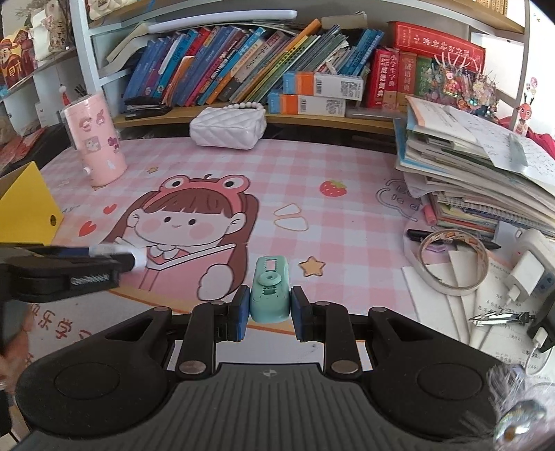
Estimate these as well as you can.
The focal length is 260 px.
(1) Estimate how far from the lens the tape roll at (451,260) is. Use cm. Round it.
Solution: 23 cm
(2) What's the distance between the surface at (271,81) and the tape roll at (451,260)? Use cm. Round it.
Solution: 45 cm
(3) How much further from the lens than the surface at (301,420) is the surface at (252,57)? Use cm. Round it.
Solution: 41 cm
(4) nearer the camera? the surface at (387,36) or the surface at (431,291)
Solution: The surface at (431,291)
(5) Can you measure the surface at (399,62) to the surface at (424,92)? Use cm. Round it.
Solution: 9 cm
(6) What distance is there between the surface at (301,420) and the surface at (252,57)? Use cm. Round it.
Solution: 56 cm
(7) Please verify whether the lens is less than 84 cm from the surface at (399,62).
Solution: Yes
